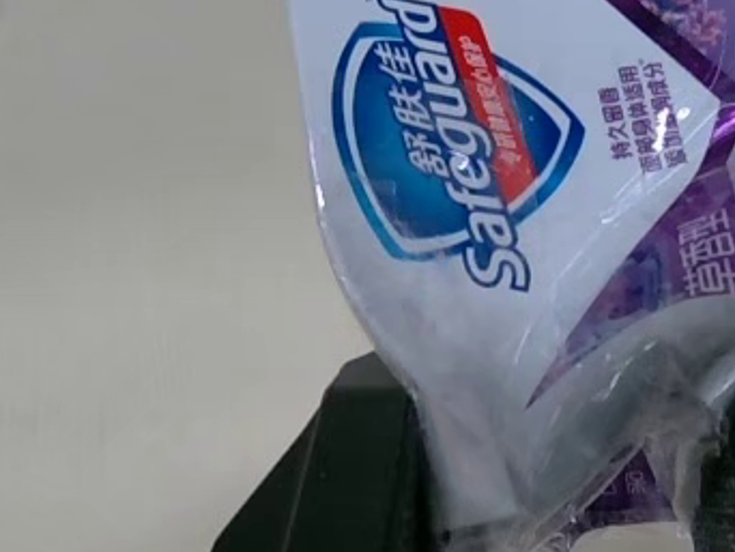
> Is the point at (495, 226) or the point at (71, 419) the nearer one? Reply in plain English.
It's the point at (495, 226).
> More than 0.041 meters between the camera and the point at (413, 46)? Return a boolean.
True
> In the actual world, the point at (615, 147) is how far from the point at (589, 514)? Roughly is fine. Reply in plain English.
They're about 0.04 meters apart.
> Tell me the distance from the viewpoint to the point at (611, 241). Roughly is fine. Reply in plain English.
I'd say 0.08 meters.
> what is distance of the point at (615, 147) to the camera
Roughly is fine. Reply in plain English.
Approximately 0.09 meters.
